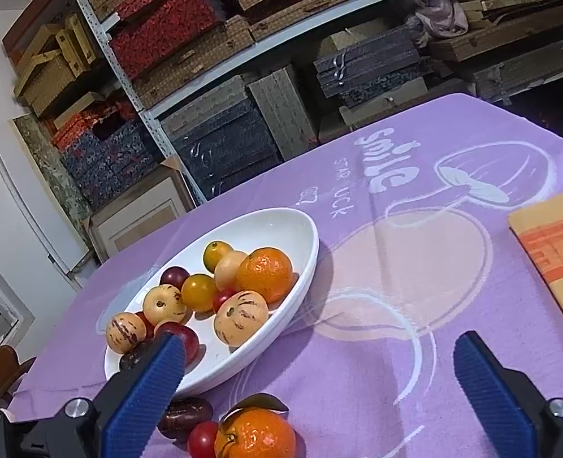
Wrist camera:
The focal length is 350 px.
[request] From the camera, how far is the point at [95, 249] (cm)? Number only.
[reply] 158.6
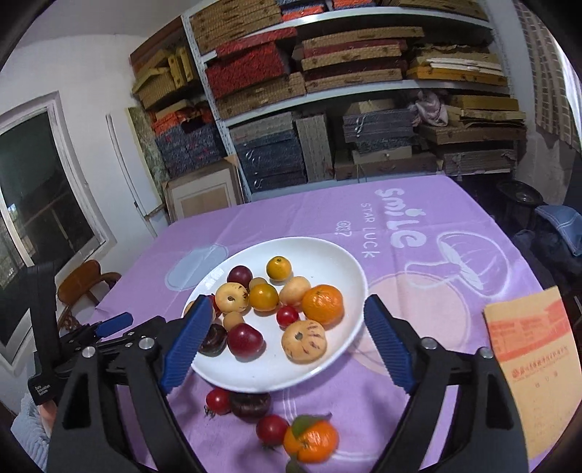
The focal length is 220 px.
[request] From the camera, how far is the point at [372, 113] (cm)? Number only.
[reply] 101.9
